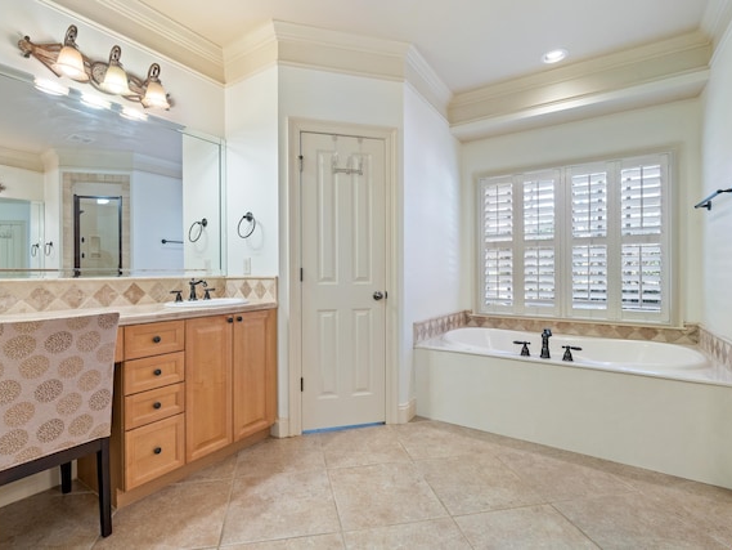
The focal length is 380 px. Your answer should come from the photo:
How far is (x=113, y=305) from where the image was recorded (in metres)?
2.14

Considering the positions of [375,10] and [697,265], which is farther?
[697,265]

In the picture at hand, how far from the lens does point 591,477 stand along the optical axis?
6.71 feet

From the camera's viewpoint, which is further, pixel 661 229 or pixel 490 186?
pixel 490 186

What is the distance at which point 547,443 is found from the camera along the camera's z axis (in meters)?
2.42

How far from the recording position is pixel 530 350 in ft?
10.8

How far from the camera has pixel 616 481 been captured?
2012 millimetres

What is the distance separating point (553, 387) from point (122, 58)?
328 centimetres

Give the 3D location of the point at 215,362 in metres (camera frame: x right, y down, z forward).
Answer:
(-0.84, 0.49, 2.08)

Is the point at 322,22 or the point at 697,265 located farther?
the point at 697,265

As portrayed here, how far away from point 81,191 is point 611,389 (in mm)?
3219

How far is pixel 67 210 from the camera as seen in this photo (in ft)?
6.55

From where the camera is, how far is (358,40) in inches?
101

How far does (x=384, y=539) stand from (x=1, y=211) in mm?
2295

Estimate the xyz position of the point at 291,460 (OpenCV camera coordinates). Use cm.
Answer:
(-44, 108, 220)

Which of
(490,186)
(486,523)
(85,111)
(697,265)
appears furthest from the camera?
(490,186)

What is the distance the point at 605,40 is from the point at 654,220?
4.57ft

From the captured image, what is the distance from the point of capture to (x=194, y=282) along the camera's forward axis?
2502mm

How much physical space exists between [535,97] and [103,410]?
3.55m

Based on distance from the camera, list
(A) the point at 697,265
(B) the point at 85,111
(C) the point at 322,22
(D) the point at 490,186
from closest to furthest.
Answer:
1. (B) the point at 85,111
2. (C) the point at 322,22
3. (A) the point at 697,265
4. (D) the point at 490,186

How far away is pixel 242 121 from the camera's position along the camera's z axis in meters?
2.66

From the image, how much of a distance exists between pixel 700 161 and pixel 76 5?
13.6 ft

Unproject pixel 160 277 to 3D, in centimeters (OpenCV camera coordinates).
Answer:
(-132, 2, 239)
